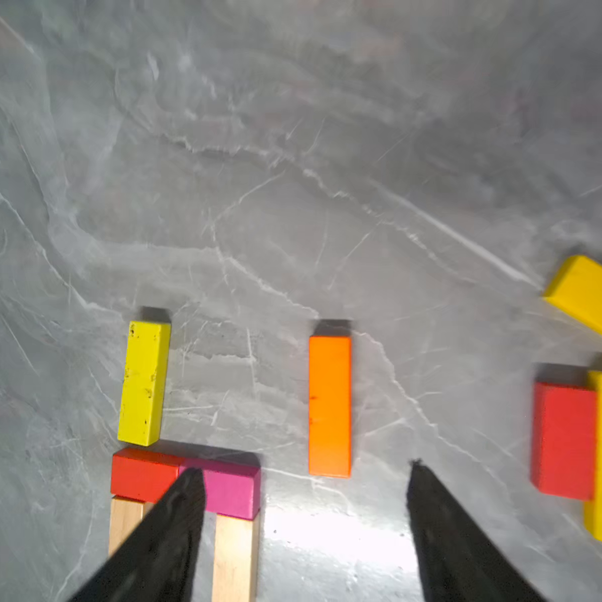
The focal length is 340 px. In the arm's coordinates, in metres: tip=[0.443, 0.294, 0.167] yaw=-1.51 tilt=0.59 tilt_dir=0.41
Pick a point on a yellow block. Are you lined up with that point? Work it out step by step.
Yellow block: pixel (143, 383)
Where the gripper would land: (339, 395)
Offset right in the image ≈ -0.151 m
Offset up in the image ≈ 0.001 m
Image right, in the arm's axes = (cos(yaw), sin(yaw)) = (cos(-1.51), sin(-1.51)) = (0.061, -0.998)
Image up, in the arm's axes = (-sin(yaw), cos(yaw)) = (0.998, 0.061)
Move = offset right × image right + offset up × image up = -0.151 × (0.061, -0.998) + 0.001 × (0.998, 0.061) = (-0.008, 0.151) m
New position = tip + move = (0.443, 0.294) + (-0.008, 0.151) = (0.435, 0.445) m
Distance to move = √((-0.008)² + 0.151²) = 0.151 m
Lined up (within 0.02 m)? 0.151 ≥ 0.02, so no
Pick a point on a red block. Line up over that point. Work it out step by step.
Red block: pixel (143, 475)
Where the gripper would land: (339, 395)
Offset right in the image ≈ -0.149 m
Offset up in the image ≈ -0.063 m
Image right, in the arm's axes = (cos(yaw), sin(yaw)) = (cos(-1.51), sin(-1.51)) = (0.061, -0.998)
Image up, in the arm's axes = (-sin(yaw), cos(yaw)) = (0.998, 0.061)
Move = offset right × image right + offset up × image up = -0.149 × (0.061, -0.998) + (-0.063) × (0.998, 0.061) = (-0.072, 0.145) m
New position = tip + move = (0.443, 0.294) + (-0.072, 0.145) = (0.371, 0.439) m
Distance to move = √((-0.072)² + 0.145²) = 0.162 m
Lined up before moving (within 0.02 m)? 0.162 ≥ 0.02, so no
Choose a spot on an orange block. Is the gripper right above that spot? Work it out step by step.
Orange block: pixel (329, 407)
Where the gripper would land: (339, 395)
Offset right in the image ≈ -0.007 m
Offset up in the image ≈ -0.009 m
Image right, in the arm's axes = (cos(yaw), sin(yaw)) = (cos(-1.51), sin(-1.51)) = (0.061, -0.998)
Image up, in the arm's axes = (-sin(yaw), cos(yaw)) = (0.998, 0.061)
Move = offset right × image right + offset up × image up = -0.007 × (0.061, -0.998) + (-0.009) × (0.998, 0.061) = (-0.009, 0.006) m
New position = tip + move = (0.443, 0.294) + (-0.009, 0.006) = (0.434, 0.300) m
Distance to move = √((-0.009)² + 0.006²) = 0.011 m
Lined up (within 0.02 m)? 0.011 < 0.02, so yes
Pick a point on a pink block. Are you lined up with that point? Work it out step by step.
Pink block: pixel (229, 487)
Where the gripper would land: (339, 395)
Offset right in the image ≈ -0.079 m
Offset up in the image ≈ -0.065 m
Image right, in the arm's axes = (cos(yaw), sin(yaw)) = (cos(-1.51), sin(-1.51)) = (0.061, -0.998)
Image up, in the arm's axes = (-sin(yaw), cos(yaw)) = (0.998, 0.061)
Move = offset right × image right + offset up × image up = -0.079 × (0.061, -0.998) + (-0.065) × (0.998, 0.061) = (-0.070, 0.075) m
New position = tip + move = (0.443, 0.294) + (-0.070, 0.075) = (0.373, 0.369) m
Distance to move = √((-0.070)² + 0.075²) = 0.103 m
Lined up (within 0.02 m)? 0.103 ≥ 0.02, so no
